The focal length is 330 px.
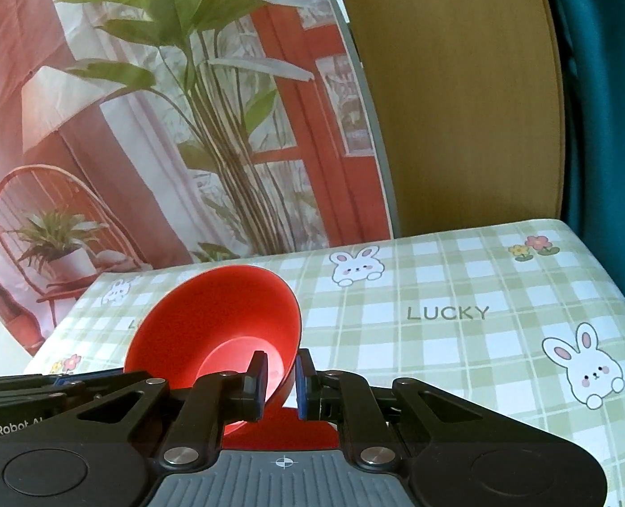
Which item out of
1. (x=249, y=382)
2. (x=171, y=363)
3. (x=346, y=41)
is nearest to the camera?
(x=249, y=382)

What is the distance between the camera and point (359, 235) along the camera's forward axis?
557 millimetres

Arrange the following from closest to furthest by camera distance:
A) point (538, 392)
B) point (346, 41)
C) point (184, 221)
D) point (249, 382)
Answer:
point (249, 382) < point (538, 392) < point (346, 41) < point (184, 221)

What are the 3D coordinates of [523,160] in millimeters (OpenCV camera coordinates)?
(342, -154, 446)

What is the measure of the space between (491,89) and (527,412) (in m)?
0.435

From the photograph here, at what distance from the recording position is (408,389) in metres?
0.083

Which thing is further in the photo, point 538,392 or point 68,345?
point 68,345

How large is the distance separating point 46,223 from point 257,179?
1.731 feet

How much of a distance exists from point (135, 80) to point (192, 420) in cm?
54.3

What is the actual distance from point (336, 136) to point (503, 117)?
26.8 cm

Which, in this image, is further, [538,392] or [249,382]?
[538,392]

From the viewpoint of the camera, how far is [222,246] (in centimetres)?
63.9

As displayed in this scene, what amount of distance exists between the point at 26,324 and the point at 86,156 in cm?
73.1

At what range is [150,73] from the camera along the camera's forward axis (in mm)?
421

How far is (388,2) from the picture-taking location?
1.244 feet

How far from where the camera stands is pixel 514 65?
37.0cm

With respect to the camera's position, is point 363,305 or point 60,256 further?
point 60,256

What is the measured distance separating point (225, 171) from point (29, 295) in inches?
30.32

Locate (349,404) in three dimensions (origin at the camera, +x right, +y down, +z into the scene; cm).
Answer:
(0.9, 3.6, 7.5)

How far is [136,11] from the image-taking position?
0.357 m

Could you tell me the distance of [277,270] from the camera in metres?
0.518

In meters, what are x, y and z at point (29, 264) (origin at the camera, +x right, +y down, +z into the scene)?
(-0.761, 0.015, 0.666)

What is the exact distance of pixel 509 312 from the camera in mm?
323
